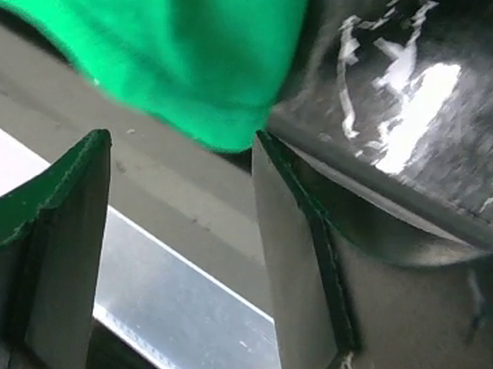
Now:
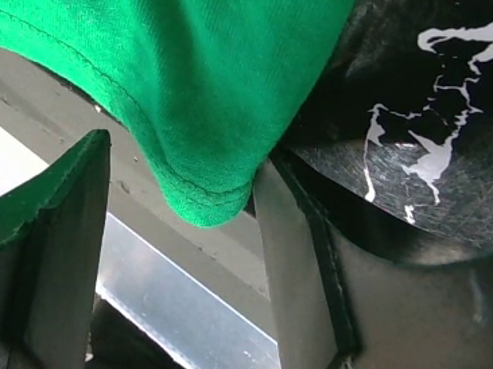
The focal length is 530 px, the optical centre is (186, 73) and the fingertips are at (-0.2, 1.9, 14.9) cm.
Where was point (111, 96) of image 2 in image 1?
[110, 47]
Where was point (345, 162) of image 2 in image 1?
[326, 90]
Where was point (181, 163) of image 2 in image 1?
[190, 80]
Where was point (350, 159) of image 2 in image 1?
[330, 86]
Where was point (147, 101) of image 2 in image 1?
[149, 38]
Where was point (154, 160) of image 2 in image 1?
[159, 91]
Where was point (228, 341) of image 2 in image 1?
[223, 333]
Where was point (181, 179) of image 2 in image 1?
[190, 98]
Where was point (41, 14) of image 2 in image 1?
out of view
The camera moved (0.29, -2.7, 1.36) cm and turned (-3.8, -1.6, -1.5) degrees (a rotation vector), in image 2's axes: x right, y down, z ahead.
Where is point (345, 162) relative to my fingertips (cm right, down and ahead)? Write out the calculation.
In image 1: (326, 90)
Lens distortion: small
With the camera's turn undone = (326, 90) rotated by (3.8, 1.6, 1.5) degrees = (342, 59)
Shift in y = 59 - 162 = -103 px
Pixels from centre = 59 - 73 = -14 px
Depth = (focal length * move down - pixels from centre * move ahead) / shift = (530 * (-2.7) - (-14) * 1.36) / (-103) = (-1431 - (-19.04)) / (-103) = -1411.96 / (-103) = 13.7 cm
Right of the camera = (x - centre x) * depth / focal length = (345 - 186) * 13.7 / 530 = 4.1 cm
Down from the camera = (y - centre y) * depth / focal length = (162 - 73) * 13.7 / 530 = 2.3 cm
Offset = (right, down, depth) - fingertips = (4.1, 2.3, 13.7) - (-0.2, 1.9, 14.9) = (4.3, 0.4, -1.2) cm
Would the fingertips close on that exact spot? maybe
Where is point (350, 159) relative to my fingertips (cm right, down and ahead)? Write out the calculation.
In image 1: (330, 86)
Lens distortion: small
With the camera's turn undone = (330, 86) rotated by (3.8, 1.6, 1.5) degrees = (346, 55)
Shift in y = 55 - 159 = -104 px
Pixels from centre = 55 - 73 = -18 px
Depth = (focal length * move down - pixels from centre * move ahead) / shift = (530 * (-2.7) - (-18) * 1.36) / (-104) = (-1431 - (-24.48)) / (-104) = -1406.52 / (-104) = 13.5 cm
Right of the camera = (x - centre x) * depth / focal length = (350 - 186) * 13.5 / 530 = 4.2 cm
Down from the camera = (y - centre y) * depth / focal length = (159 - 73) * 13.5 / 530 = 2.2 cm
Offset = (right, down, depth) - fingertips = (4.2, 2.2, 13.5) - (-0.2, 1.9, 14.9) = (4.4, 0.3, -1.4) cm
Would the fingertips close on that exact spot? maybe
